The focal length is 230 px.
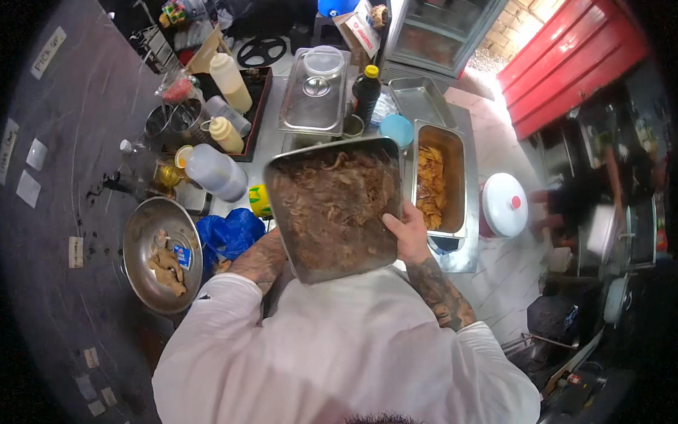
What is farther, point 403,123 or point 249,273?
point 403,123

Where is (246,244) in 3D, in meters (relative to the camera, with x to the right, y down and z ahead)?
(-0.234, 0.083, 0.529)

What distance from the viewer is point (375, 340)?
26.0 centimetres

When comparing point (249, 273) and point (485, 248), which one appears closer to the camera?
point (249, 273)

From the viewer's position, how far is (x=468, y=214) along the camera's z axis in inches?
26.59

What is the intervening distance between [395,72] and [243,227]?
5.404 ft

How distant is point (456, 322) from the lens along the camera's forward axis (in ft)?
1.23

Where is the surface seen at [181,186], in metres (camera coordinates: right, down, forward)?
(-0.569, -0.086, 0.658)

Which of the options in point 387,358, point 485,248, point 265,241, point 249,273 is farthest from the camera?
point 485,248

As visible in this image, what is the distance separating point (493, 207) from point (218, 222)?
921 millimetres

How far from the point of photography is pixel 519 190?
2.410 ft

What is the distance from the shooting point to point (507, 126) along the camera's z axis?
1.67 m

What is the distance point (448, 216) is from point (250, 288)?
585 mm

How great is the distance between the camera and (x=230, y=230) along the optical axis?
51.6 centimetres

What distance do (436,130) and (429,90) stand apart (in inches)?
8.75

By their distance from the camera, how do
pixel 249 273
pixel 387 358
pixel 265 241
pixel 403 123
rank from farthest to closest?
1. pixel 403 123
2. pixel 265 241
3. pixel 249 273
4. pixel 387 358

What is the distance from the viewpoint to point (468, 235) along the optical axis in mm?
665

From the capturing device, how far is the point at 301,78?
0.56 metres

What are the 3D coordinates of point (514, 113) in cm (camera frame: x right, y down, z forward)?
(183.6, -99.7, 162.8)

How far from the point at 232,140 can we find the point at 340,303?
1.713ft

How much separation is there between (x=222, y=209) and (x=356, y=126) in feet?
1.61

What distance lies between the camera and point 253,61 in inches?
61.25
